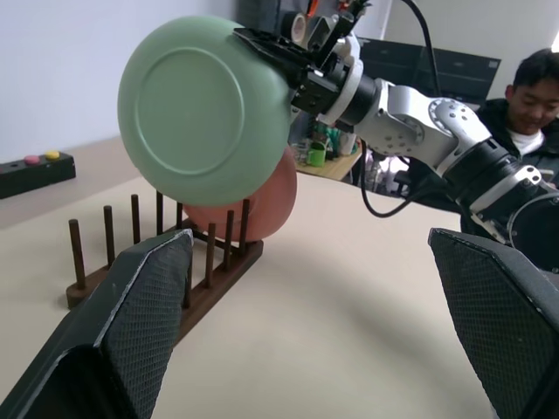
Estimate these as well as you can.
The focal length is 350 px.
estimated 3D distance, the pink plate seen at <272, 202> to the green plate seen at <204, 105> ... 15.2 cm
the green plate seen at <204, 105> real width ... 15.3 cm
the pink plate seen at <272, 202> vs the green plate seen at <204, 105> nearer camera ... the green plate
